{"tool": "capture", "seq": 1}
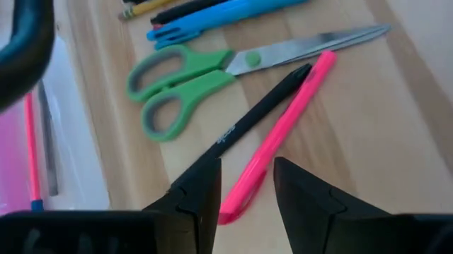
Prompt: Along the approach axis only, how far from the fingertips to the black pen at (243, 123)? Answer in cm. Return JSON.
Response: {"result_cm": 5.6}

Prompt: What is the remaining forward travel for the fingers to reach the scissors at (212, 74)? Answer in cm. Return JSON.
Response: {"result_cm": 7.7}

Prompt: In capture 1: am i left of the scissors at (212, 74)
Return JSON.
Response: {"result": false}

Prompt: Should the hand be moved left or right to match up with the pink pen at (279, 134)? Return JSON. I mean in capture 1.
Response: {"result": "right"}

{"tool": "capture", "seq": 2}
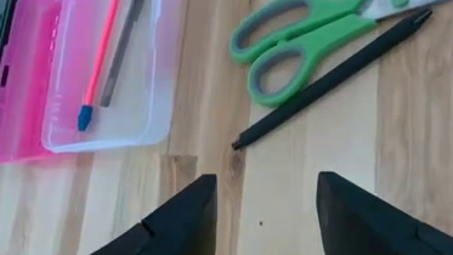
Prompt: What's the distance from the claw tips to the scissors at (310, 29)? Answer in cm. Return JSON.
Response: {"result_cm": 17.3}

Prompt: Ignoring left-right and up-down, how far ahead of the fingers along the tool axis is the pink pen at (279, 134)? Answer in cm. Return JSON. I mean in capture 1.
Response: {"result_cm": 4.2}

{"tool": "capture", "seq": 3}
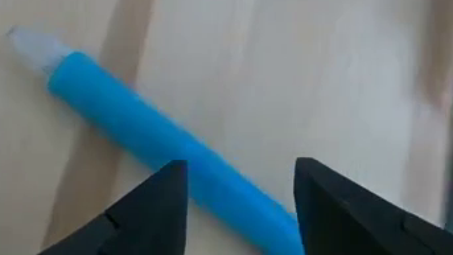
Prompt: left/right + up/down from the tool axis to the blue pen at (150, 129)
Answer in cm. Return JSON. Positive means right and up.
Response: {"right_cm": -2.6, "up_cm": 0.8}

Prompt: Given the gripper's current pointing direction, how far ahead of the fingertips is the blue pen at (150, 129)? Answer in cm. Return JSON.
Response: {"result_cm": 1.5}

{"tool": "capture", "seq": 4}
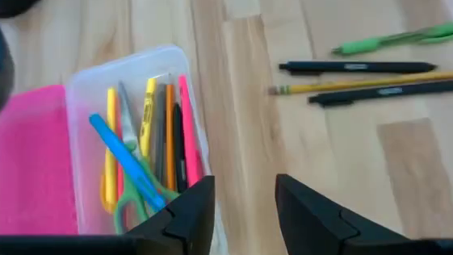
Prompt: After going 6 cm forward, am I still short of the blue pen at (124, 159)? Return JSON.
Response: {"result": true}

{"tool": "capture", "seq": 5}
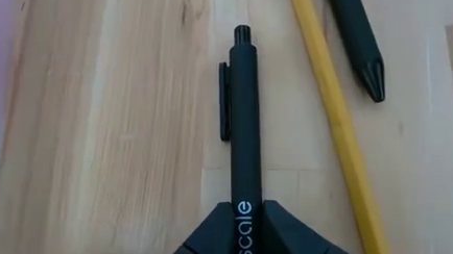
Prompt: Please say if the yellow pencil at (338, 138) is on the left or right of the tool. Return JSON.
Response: {"result": "right"}

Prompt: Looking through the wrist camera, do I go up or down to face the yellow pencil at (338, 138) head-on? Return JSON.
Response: {"result": "up"}

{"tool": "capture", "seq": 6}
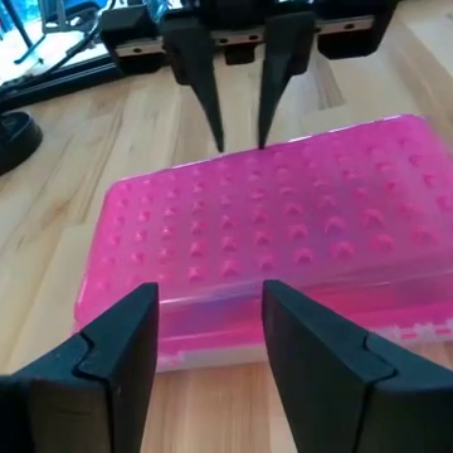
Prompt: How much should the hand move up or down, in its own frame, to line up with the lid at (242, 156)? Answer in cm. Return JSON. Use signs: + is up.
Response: {"up_cm": 1.2}

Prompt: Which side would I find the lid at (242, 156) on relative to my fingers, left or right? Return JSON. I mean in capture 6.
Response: {"result": "right"}

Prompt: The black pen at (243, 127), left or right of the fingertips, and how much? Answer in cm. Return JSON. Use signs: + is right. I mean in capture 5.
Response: {"right_cm": -0.3}

